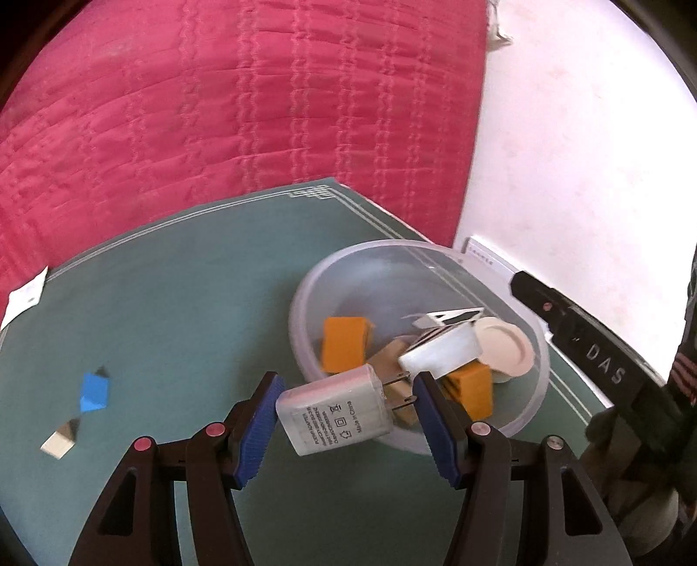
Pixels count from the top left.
* **depth of pixel (329, 265) (mm):** 245
* **pixel (228, 323) camera range (mm):** 231
* **viewer distance to pixel (149, 240) (mm):** 327
* **distance from camera to pixel (159, 415) (mm):** 157
* **more distant of pixel (130, 354) / pixel (274, 404):** pixel (130, 354)
* **Distance (pixel (329, 265), pixel (228, 323)) (mm):** 108
* **pixel (372, 276) depth value (mm):** 277
